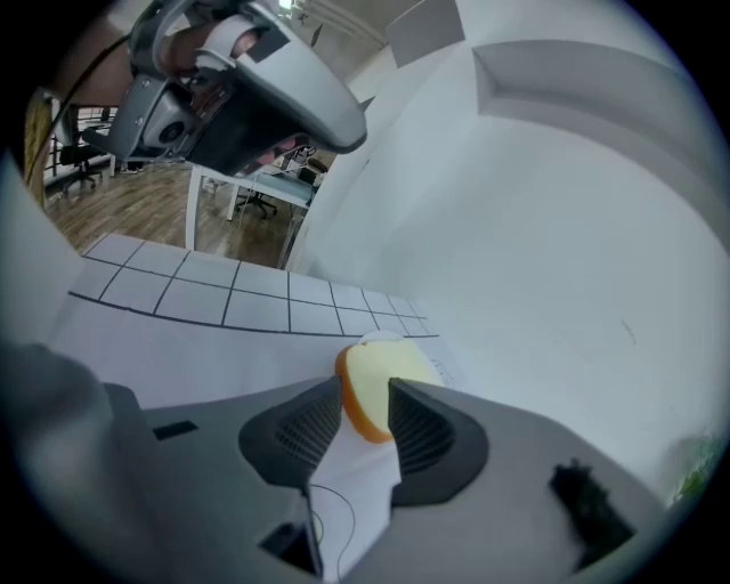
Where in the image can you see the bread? (x=371, y=376)
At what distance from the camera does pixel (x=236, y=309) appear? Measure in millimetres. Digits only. 152
